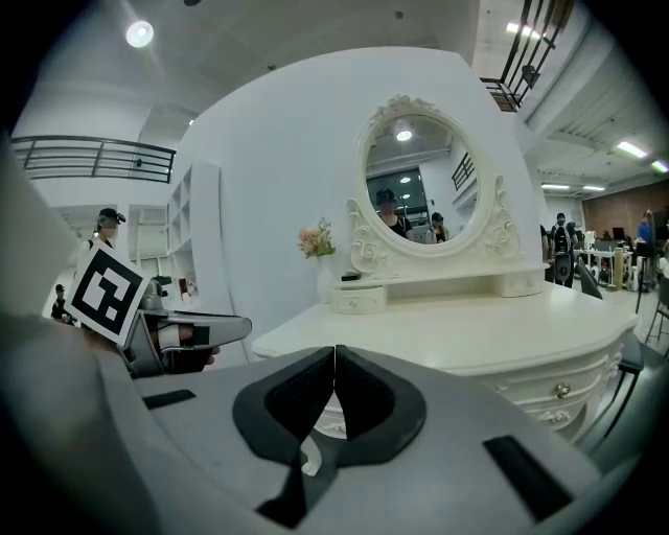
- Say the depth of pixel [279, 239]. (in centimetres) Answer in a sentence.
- The camera is separated from pixel [279, 239] by 83.8 cm.
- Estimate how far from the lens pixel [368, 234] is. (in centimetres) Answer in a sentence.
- The depth of pixel [368, 234] is 59.8 cm.
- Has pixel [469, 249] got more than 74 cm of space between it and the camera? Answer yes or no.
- No.
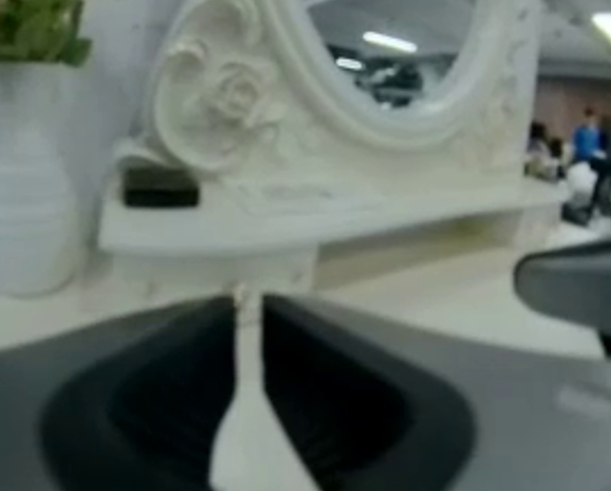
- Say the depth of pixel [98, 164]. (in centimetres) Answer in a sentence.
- The camera is separated from pixel [98, 164] by 31.8 cm.
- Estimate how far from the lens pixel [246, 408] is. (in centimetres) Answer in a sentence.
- The depth of pixel [246, 408] is 22.0 cm.
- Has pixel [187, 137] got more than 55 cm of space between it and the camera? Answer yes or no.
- No.
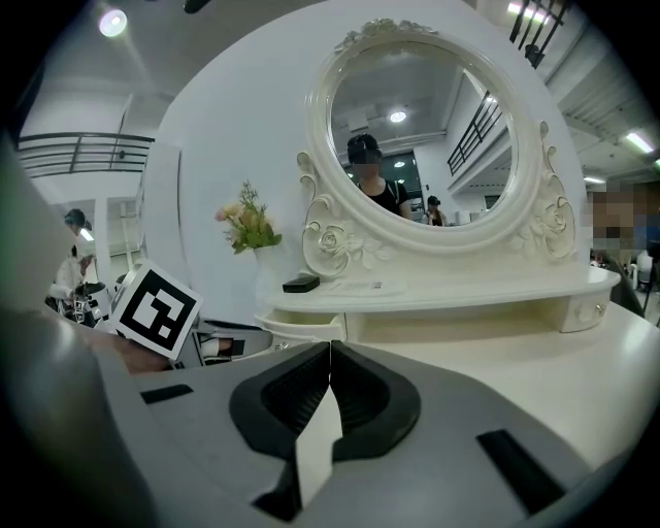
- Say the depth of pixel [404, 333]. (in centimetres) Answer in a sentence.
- The camera is separated from pixel [404, 333] by 26.1 cm.
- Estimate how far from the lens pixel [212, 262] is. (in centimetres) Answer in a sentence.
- The depth of pixel [212, 262] is 65.2 cm.
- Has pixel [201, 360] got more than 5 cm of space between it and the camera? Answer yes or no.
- Yes.
